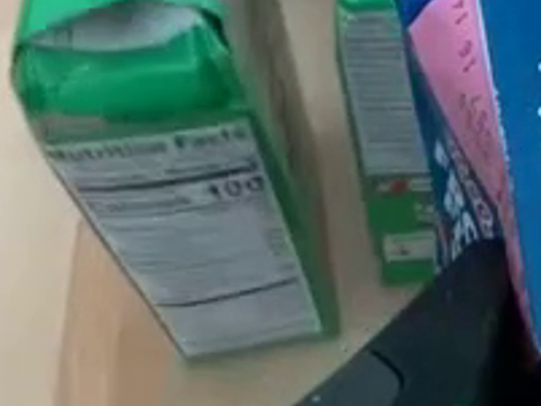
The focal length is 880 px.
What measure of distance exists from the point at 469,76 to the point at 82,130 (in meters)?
0.08

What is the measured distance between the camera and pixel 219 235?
0.20 meters

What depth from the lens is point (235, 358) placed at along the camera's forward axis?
0.29m

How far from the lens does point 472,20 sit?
9.4 centimetres

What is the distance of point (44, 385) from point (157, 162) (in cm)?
15.6

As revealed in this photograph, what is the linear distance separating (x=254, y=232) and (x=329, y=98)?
10.8 cm

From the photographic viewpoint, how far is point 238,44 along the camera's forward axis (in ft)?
0.52

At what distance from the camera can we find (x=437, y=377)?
69 mm

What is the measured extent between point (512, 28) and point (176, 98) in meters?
0.07

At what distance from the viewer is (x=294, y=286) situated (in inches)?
9.13

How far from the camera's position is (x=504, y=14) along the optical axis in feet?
0.30

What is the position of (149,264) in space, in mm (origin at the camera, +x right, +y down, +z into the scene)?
(-25, 13, 207)

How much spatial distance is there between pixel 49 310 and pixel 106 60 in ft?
0.60

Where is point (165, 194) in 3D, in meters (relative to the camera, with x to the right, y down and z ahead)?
(-0.019, -0.002, 0.180)

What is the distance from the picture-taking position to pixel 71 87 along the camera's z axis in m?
0.15

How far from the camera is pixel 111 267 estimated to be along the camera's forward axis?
0.32 meters

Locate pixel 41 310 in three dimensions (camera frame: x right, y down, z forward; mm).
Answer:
(-72, 35, 318)
